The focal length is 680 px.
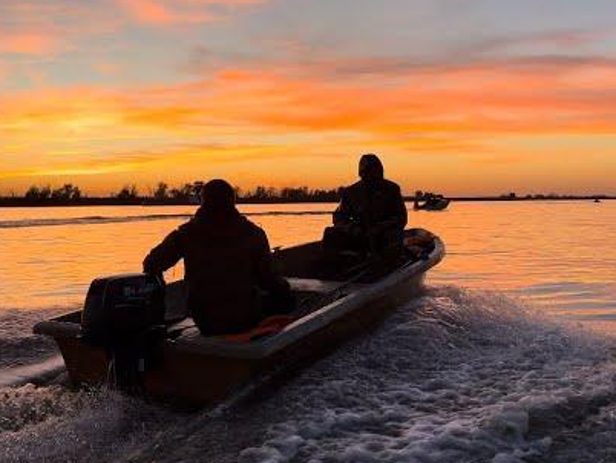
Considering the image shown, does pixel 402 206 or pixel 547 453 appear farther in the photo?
pixel 402 206

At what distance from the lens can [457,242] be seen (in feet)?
104

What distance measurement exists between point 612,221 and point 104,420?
203ft

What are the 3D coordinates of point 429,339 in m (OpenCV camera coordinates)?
(1.53, 1.37, 8.89)

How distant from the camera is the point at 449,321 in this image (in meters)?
10.1

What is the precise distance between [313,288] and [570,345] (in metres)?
3.36

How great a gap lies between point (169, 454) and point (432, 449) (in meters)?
1.91

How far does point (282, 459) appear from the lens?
4778 millimetres

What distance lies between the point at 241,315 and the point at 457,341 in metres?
3.98

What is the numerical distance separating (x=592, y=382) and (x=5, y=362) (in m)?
6.15

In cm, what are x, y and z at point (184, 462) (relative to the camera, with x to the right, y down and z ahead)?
(-83, 155, 458)

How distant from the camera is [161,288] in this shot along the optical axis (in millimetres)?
5755

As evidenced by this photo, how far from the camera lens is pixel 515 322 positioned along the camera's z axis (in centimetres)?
1064

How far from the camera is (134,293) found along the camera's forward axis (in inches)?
217

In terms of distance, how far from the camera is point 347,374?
7.02 meters

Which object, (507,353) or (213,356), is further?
(507,353)

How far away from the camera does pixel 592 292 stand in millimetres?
15742

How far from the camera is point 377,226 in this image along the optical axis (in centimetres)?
1026

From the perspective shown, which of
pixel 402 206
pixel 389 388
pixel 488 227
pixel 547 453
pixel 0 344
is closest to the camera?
pixel 547 453

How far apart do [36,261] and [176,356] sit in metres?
16.3

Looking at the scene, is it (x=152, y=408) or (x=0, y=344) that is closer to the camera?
(x=152, y=408)

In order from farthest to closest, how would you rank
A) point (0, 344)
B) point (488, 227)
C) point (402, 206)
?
point (488, 227) → point (402, 206) → point (0, 344)

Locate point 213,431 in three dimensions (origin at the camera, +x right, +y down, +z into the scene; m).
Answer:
(-0.72, 1.51, 5.16)
